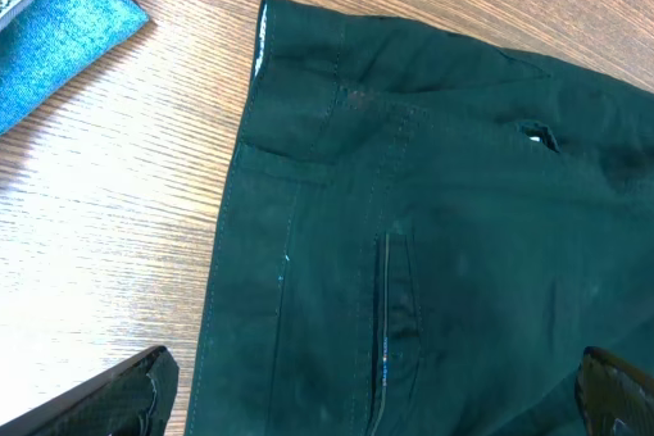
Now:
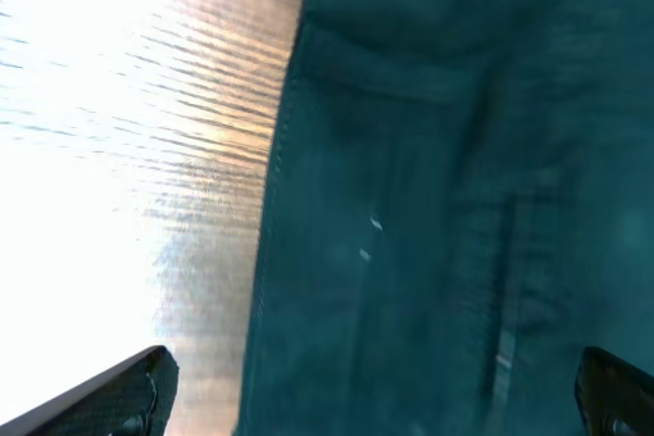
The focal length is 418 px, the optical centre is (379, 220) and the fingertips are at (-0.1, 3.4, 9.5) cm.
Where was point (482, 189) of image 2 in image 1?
[359, 236]
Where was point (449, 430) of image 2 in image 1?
[346, 411]
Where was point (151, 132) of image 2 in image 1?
[145, 203]
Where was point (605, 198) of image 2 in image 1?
[441, 242]
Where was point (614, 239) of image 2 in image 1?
[452, 269]
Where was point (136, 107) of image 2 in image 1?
[138, 188]
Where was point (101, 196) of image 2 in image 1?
[108, 243]
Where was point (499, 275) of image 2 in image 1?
[375, 294]
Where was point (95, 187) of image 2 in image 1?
[105, 237]
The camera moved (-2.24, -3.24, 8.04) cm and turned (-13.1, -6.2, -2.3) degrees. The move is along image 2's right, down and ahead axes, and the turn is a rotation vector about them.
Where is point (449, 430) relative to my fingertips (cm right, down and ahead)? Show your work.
Same point in image 1: (346, 411)
Lens distortion: small
Without the rotation = (346, 411) rotated by (13.1, 6.2, 2.3) degrees = (387, 304)
Disparity in y = 304 − 430 = -126 px
Pixels from centre = 304 − 220 = 84 px
Depth = (focal length × move down − pixels from centre × move ahead) ÷ disparity = (418 × (-3.24) − 84 × 8.04) ÷ (-126) = (-1354.32 − 675.36) ÷ (-126) = -2029.68 ÷ (-126) = 16.1 cm
Right of the camera = (x − centre x) × depth ÷ focal length = (449 − 379) × 16.1 ÷ 418 = 2.7 cm
Down from the camera = (y − centre y) × depth ÷ focal length = (430 − 220) × 16.1 ÷ 418 = 8.1 cm
From the fingertips = (right, down, depth) − fingertips = (2.7, 8.1, 16.1) − (-0.1, 3.4, 9.5) = (2.8, 4.7, 6.6) cm
Between the fingers? no
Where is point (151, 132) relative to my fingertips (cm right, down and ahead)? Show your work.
Same point in image 1: (145, 203)
Lens distortion: small
Without the rotation = (145, 203) rotated by (13.1, 6.2, 2.3) degrees = (197, 100)
Disparity in x = 197 − 151 = 46 px
Pixels from centre = 197 − 379 = -182 px
Depth = (focal length × move right − pixels from centre × move ahead) ÷ disparity = (418 × (-2.24) − (-182) × 8.04) ÷ 46 = (-936.32 − (-1463.28)) ÷ 46 = 526.96 ÷ 46 = 11.5 cm
Right of the camera = (x − centre x) × depth ÷ focal length = (151 − 379) × 11.5 ÷ 418 = -6.3 cm
Down from the camera = (y − centre y) × depth ÷ focal length = (132 − 220) × 11.5 ÷ 418 = -2.4 cm
From the fingertips = (right, down, depth) − fingertips = (-6.3, -2.4, 11.5) − (-0.1, 3.4, 9.5) = (-6.2, -5.8, 2.0) cm
Between the fingers? no
